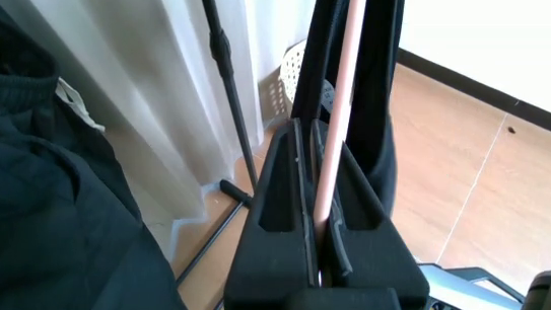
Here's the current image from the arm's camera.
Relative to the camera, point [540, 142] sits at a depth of 134 cm.
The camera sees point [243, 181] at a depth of 133 cm.
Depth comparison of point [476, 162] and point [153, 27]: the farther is point [476, 162].
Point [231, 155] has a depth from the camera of 124 cm.
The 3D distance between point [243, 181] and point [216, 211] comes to 15 cm.
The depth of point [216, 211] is 129 cm.
